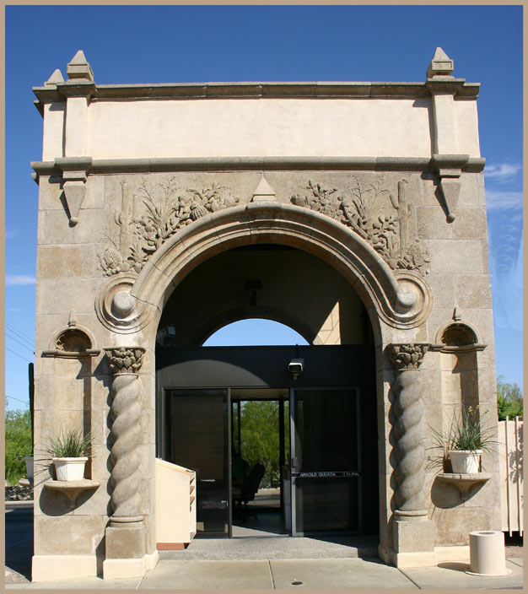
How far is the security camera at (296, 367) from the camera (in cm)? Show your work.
Opposite edges: (295, 358), (295, 379)
Real span: about 31.2 cm
Span in pixels = 379 - 358 = 21 px
Focal length: about 670 px
Distance = focal length * real span / span in pixels = 670 * 31.2 / 21 = 995.4 cm
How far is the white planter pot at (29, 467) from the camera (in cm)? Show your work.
Opposite edges: (29, 455), (30, 482)
Real span: about 35.5 cm
Span in pixels = sqrt((30 - 29)^2 + (482 - 455)^2) = 27 px
Distance = focal length * real span / span in pixels = 670 * 35.5 / 27 = 880.9 cm
